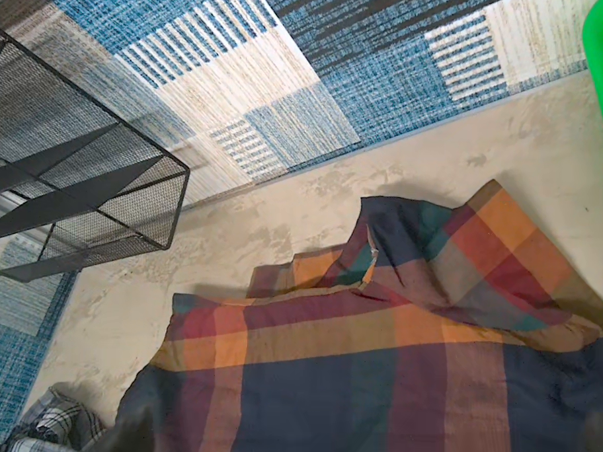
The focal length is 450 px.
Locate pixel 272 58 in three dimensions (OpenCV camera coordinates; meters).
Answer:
(-0.033, -0.194, 0.547)

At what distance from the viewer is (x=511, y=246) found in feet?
1.32

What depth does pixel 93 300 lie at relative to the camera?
817 mm

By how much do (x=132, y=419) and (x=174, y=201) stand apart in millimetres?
579

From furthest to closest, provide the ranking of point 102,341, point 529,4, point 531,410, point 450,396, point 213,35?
point 102,341
point 213,35
point 529,4
point 450,396
point 531,410

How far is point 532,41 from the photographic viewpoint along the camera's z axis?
46.4 cm

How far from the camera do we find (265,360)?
0.52 metres

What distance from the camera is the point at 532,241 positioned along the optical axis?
1.287 feet

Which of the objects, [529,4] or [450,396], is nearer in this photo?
[450,396]

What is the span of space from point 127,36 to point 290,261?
320mm

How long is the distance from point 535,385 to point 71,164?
69.1 cm

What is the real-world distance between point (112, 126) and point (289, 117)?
22.1cm

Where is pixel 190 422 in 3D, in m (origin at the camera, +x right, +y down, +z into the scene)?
(-0.122, 0.208, 0.552)

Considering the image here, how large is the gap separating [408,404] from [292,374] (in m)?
0.14

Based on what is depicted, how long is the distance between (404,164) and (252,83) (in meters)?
0.22

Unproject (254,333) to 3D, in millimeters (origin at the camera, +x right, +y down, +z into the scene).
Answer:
(-49, 113, 535)

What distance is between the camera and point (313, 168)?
0.66 metres

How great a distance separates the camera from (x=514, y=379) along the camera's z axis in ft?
1.13

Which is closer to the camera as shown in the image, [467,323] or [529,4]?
[467,323]

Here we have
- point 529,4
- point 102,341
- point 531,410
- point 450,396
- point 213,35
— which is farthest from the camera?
point 102,341

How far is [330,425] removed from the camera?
44.0 cm

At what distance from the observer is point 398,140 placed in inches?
22.59

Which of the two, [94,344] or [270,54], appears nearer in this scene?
[270,54]
